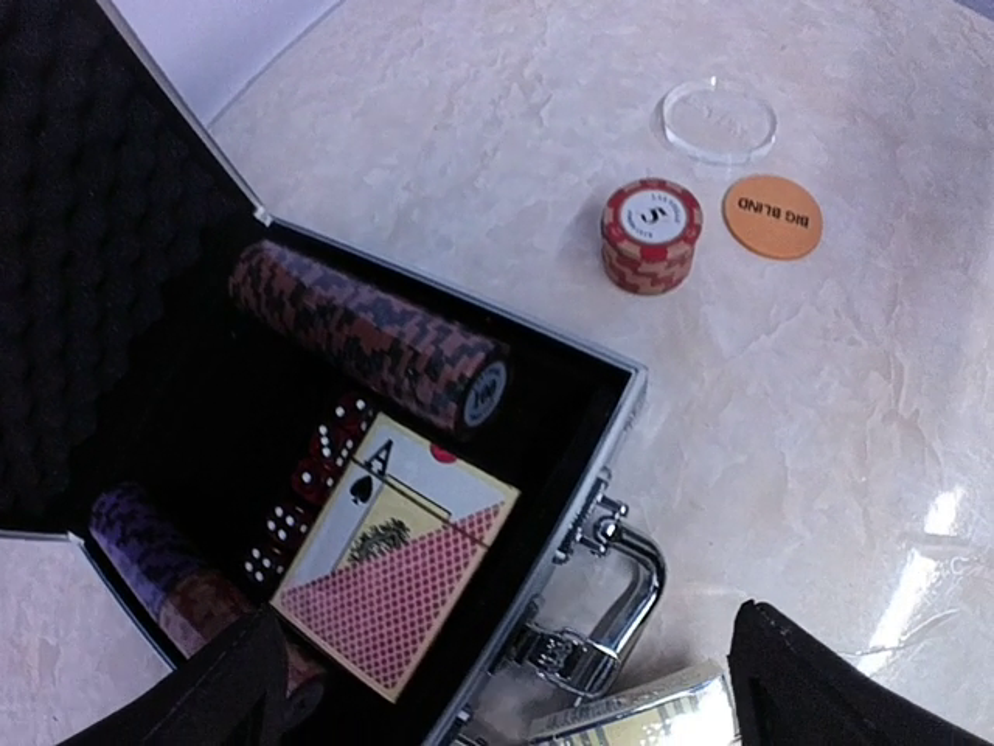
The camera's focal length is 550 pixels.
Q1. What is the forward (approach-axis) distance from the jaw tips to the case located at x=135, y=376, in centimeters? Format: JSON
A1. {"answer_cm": 14.5}

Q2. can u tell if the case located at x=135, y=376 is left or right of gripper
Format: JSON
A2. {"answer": "left"}

